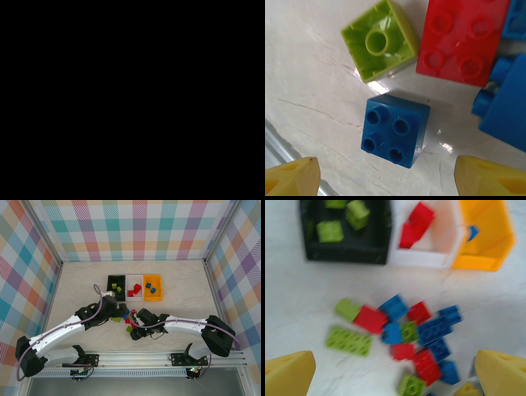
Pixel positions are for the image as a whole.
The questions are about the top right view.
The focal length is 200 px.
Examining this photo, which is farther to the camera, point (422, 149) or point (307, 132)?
point (307, 132)

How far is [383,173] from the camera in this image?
0.453 ft

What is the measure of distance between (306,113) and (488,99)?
131mm

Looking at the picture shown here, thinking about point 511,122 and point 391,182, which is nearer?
point 511,122

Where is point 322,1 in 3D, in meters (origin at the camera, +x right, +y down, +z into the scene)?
(-0.050, -0.066, 0.133)

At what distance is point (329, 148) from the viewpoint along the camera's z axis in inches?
6.05

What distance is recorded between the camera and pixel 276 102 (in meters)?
0.168

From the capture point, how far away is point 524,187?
2.86 inches

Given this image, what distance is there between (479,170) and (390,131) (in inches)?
1.86

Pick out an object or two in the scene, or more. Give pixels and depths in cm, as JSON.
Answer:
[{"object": "red lego", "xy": [467, 23], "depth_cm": 8.5}, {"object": "upturned lime lego", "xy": [380, 38], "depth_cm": 10.6}]

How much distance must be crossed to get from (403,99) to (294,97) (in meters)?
0.094

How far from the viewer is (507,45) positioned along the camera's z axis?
97 mm

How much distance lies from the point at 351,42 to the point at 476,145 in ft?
0.285

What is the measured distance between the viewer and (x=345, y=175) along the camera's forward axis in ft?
0.498

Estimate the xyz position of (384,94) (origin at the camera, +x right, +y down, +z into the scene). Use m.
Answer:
(-0.007, -0.002, 0.126)

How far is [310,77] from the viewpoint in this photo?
0.148 metres

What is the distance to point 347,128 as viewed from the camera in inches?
5.62

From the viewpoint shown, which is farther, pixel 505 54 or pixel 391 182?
pixel 391 182
